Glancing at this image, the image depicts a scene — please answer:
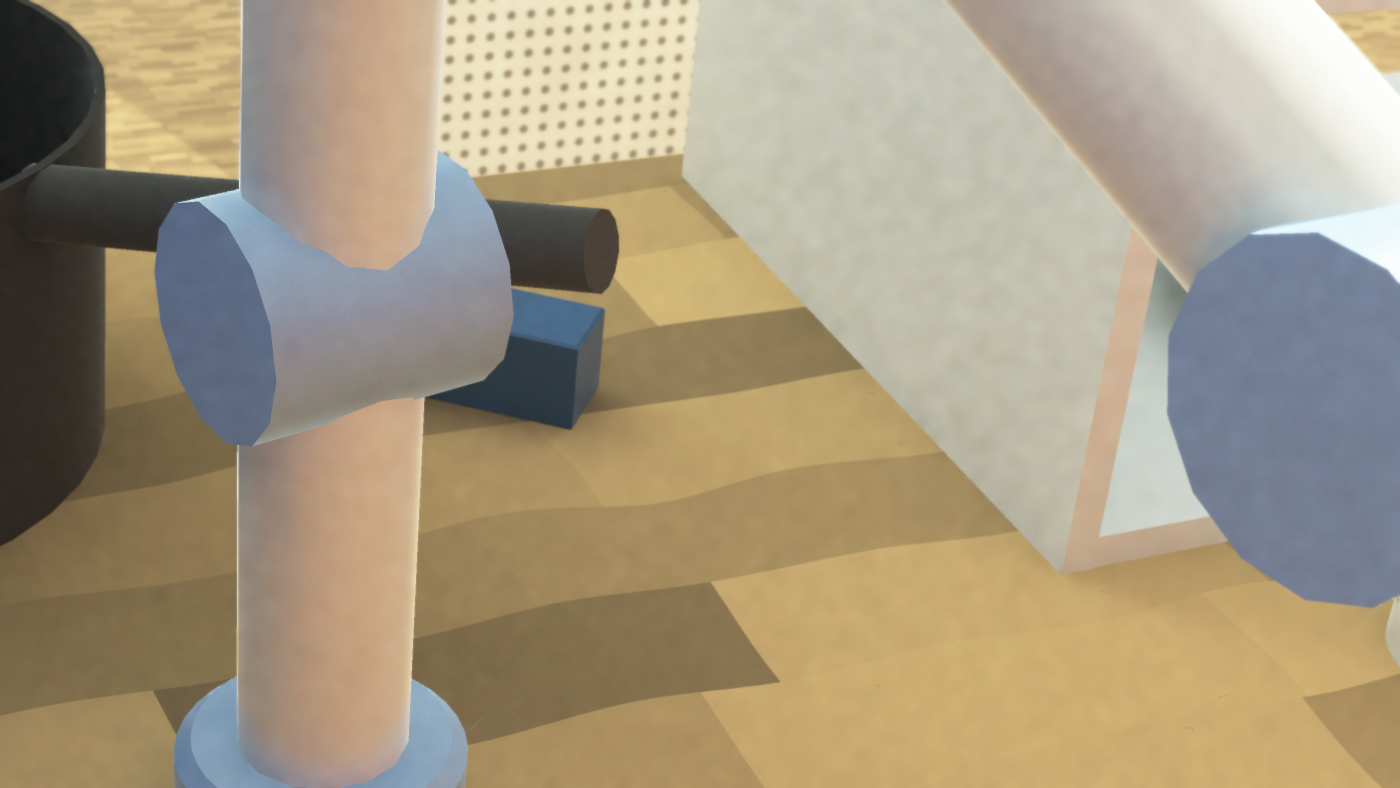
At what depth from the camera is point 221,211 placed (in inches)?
20.92

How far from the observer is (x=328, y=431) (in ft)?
1.819

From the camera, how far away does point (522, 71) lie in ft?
7.309

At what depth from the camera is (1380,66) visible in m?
2.840

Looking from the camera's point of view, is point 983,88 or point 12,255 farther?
point 983,88

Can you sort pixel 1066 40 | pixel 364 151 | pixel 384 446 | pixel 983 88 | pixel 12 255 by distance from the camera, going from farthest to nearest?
pixel 983 88 > pixel 12 255 > pixel 384 446 > pixel 364 151 > pixel 1066 40

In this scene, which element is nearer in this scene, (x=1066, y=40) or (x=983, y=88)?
(x=1066, y=40)

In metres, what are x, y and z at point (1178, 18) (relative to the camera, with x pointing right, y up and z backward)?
(0.069, 0.054, -0.366)

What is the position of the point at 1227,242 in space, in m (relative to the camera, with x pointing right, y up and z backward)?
(0.076, 0.022, -0.364)

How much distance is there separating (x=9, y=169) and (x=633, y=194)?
25.1 centimetres

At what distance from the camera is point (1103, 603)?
0.767m

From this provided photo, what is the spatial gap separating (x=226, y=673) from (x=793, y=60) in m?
0.321

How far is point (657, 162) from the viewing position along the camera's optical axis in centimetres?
100.3

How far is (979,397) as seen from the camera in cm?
80.8

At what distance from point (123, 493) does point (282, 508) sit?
217mm

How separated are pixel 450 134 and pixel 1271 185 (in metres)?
1.904

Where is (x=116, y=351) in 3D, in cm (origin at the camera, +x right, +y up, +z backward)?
(-19.3, 1.4, -83.9)

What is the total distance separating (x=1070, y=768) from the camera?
0.696 metres

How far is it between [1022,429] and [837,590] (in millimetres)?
81

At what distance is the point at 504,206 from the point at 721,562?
16.7cm

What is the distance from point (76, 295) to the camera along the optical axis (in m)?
0.734

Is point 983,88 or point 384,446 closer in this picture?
point 384,446

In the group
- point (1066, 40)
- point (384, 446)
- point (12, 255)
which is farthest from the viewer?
point (12, 255)
